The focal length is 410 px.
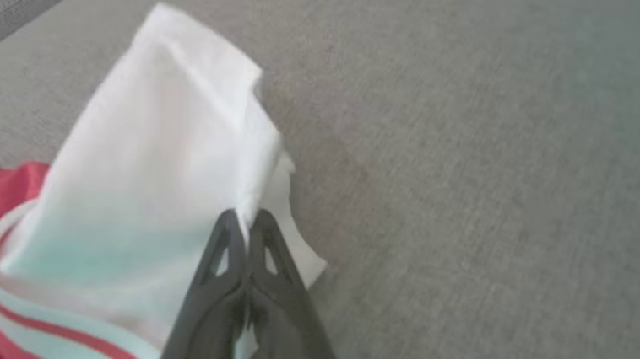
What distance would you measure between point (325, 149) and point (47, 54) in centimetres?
17.1

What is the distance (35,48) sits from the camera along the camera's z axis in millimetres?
214

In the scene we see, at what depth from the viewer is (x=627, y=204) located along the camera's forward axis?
153 mm

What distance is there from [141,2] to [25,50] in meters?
0.07

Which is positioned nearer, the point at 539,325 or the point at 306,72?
the point at 539,325

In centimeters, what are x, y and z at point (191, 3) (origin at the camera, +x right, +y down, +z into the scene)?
(-7.3, -10.1, 22.8)

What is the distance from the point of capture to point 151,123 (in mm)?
121

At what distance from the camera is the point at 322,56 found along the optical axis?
0.633 ft

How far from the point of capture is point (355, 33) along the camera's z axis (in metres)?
0.20

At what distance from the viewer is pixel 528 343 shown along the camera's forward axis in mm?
122

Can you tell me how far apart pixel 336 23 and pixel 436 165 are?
0.315ft

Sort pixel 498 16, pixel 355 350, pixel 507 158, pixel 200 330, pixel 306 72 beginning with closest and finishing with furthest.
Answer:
pixel 200 330 → pixel 355 350 → pixel 507 158 → pixel 306 72 → pixel 498 16

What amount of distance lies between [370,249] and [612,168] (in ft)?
0.31

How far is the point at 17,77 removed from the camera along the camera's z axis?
0.20 metres

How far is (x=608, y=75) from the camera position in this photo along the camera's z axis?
0.629ft

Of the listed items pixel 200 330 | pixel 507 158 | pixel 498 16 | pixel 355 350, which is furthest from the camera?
pixel 498 16

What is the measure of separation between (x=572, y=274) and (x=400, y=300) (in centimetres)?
5.3

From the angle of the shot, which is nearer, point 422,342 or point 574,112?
point 422,342

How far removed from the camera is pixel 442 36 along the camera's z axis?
20.3cm

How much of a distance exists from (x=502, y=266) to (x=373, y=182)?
0.05 m

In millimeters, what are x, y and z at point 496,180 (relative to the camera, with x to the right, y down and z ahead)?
(60, 1, 154)

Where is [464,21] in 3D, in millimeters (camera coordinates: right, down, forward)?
(67, -75, 211)

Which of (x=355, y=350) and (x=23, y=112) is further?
(x=23, y=112)
